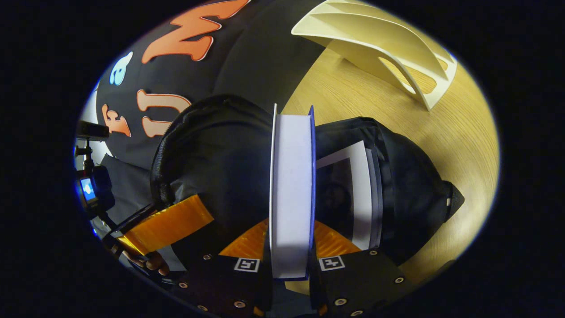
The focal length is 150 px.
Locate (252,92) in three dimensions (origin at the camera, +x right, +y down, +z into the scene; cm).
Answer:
(-11.9, -29.7, 49.8)

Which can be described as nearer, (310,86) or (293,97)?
(310,86)

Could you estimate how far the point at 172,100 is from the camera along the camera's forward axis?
0.393 metres

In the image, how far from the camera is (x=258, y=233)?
0.340ft

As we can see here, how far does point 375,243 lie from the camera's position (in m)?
0.121

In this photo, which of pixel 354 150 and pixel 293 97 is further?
pixel 293 97

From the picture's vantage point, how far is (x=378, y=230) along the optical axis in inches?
5.01

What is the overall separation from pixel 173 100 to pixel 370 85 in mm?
640

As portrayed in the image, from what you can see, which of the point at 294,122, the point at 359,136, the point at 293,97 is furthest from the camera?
the point at 293,97

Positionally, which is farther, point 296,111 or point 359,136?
point 296,111

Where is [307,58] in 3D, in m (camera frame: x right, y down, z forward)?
(0.093, -0.433, 0.410)

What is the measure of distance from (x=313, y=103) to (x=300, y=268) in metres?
0.440

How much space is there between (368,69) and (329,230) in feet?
1.068

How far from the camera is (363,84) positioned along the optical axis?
0.225m

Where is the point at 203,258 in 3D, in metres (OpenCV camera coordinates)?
(-0.047, 0.065, 0.054)

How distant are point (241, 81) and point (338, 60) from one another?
34.2 cm

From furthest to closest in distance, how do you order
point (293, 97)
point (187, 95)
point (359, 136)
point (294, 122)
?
1. point (293, 97)
2. point (187, 95)
3. point (359, 136)
4. point (294, 122)

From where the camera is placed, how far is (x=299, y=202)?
0.318 ft

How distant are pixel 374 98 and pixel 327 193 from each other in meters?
0.213

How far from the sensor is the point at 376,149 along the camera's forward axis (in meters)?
0.172

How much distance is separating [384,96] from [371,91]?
3.6 cm

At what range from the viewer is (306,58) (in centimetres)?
40.7

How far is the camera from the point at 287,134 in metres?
0.108
